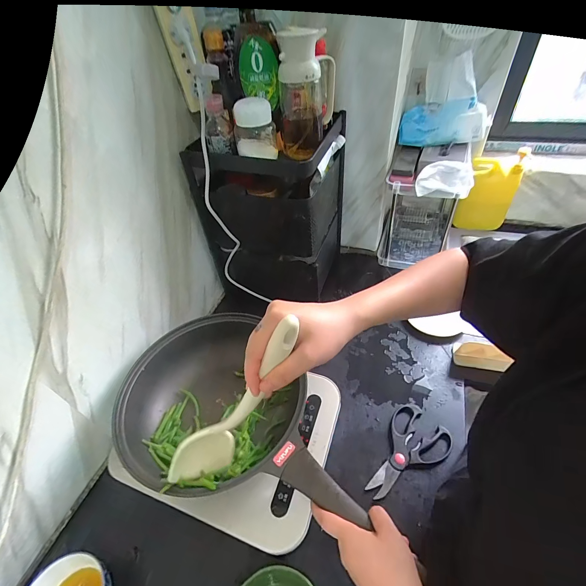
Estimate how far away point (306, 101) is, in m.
0.501
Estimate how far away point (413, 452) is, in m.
0.548
